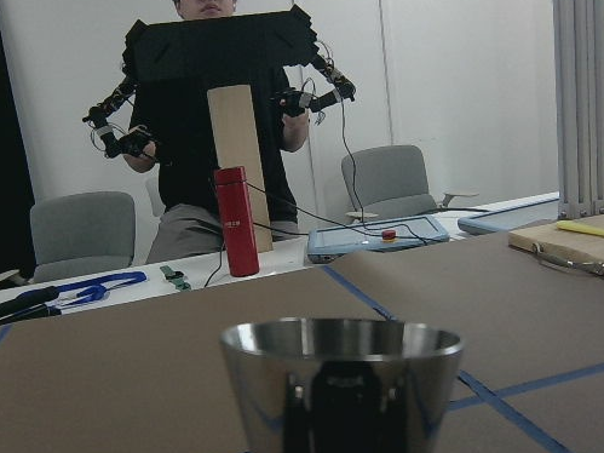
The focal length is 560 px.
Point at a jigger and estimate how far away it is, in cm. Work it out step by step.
Position in the image: (343, 397)
Opposite edges: (242, 421), (439, 421)
Size in the image = 439 - 242 = 197 px
Actual size ≈ 7.2 cm
Distance from the camera = focal length × actual size / size in the image = 560 × 7.2 / 197 = 20.5 cm
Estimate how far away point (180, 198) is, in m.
1.709
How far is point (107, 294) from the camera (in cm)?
118.0
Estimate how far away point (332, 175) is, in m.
2.738
